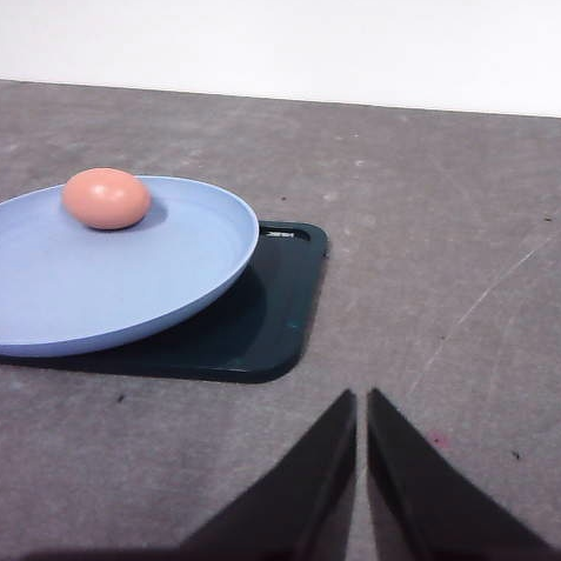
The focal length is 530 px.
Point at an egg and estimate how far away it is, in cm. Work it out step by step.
Pixel: (105, 196)
Edges: (105, 168), (105, 228)
Size in pixels = 228 - 168 = 60 px
Real size ≈ 4.2 cm
Depth = focal length × real size / size in pixels = 530 × 4.2 / 60 = 37.1 cm
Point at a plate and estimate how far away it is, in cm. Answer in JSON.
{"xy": [62, 287], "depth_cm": 33.2}
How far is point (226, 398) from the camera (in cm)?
27.4
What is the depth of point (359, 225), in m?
0.433
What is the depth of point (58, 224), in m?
0.384
